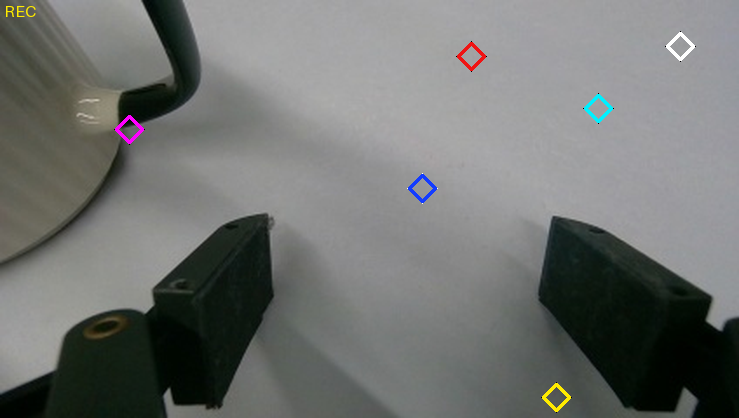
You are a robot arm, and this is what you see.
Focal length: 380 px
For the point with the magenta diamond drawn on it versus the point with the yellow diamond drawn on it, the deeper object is the point with the magenta diamond drawn on it.
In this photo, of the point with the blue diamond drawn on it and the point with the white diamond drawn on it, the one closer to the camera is the point with the blue diamond drawn on it.
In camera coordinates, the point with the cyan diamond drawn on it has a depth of 13.6 cm.
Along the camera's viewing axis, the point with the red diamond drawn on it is 15.0 cm out.
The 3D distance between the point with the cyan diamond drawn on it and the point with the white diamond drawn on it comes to 5.6 cm.
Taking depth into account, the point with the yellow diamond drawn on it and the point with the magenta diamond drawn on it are 15.3 cm apart.
